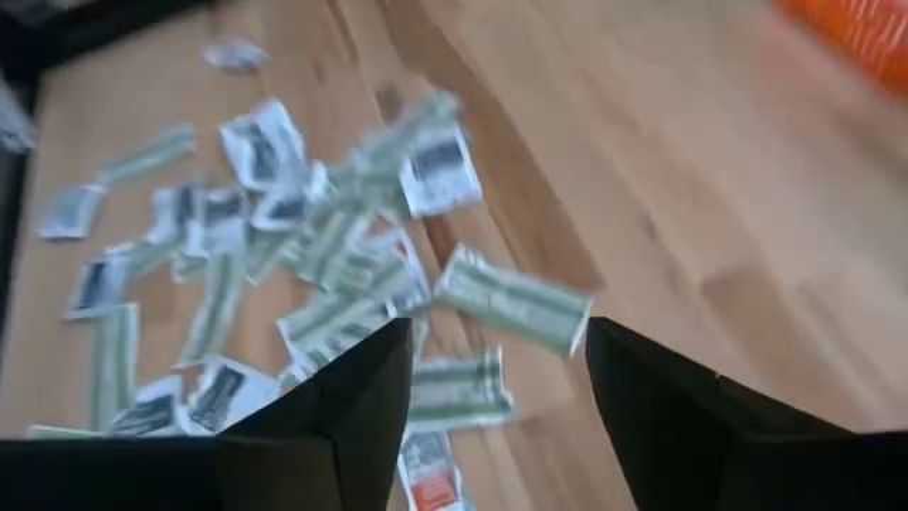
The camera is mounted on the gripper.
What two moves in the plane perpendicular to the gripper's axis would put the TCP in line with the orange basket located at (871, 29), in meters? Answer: right 0.238 meters, up 0.087 meters
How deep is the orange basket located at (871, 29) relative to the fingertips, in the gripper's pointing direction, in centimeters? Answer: 21.3 centimeters
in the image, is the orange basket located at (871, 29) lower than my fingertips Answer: no
